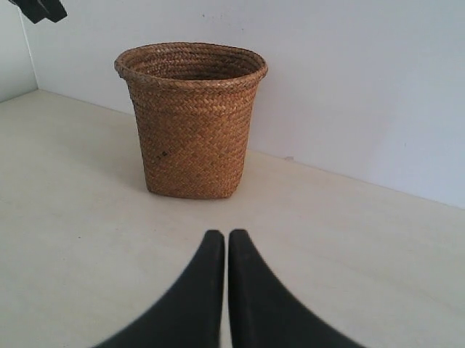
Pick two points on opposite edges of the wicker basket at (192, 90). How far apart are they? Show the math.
Physical size ~ 30.9 cm
Edges: (191, 43), (191, 197)
Size in the image = 197 - 43 = 154 px
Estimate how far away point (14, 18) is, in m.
0.986
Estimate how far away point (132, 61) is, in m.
0.641
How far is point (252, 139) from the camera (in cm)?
81.4
